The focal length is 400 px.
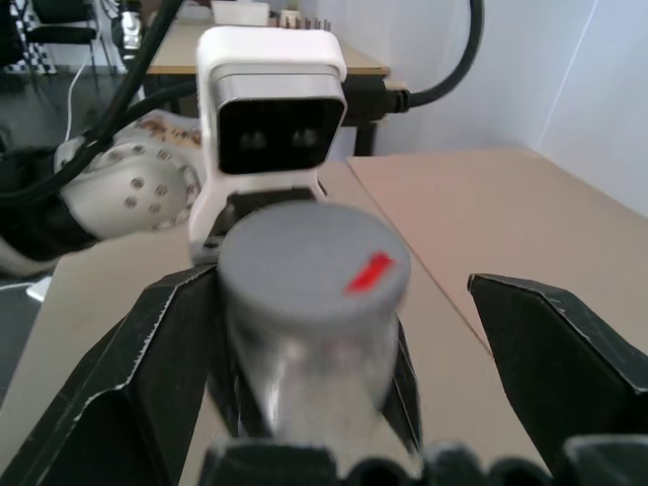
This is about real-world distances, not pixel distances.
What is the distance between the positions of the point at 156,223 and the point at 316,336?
0.178 m

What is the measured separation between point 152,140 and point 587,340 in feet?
0.693

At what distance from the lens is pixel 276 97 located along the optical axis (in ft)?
0.386

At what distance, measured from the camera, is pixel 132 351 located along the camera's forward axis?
0.200 ft

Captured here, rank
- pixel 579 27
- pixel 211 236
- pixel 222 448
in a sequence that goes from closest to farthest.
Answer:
pixel 222 448 < pixel 211 236 < pixel 579 27

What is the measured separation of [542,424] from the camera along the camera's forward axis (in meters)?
0.075

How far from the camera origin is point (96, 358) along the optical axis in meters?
0.061

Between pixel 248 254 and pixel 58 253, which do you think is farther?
pixel 58 253

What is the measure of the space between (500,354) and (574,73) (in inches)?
32.48

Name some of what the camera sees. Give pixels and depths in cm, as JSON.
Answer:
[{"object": "lid", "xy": [313, 267], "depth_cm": 9.3}]

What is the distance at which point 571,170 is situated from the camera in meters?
0.742

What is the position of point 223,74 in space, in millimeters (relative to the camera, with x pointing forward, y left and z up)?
(117, 28, 49)

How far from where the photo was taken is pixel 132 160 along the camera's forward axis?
208 millimetres

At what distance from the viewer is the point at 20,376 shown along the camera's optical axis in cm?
30.4

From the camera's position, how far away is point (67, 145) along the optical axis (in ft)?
0.695

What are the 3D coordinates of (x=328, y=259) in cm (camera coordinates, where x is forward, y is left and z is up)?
(9.6, -0.2, -0.4)

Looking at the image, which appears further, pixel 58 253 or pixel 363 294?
pixel 58 253

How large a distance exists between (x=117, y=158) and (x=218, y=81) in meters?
0.116
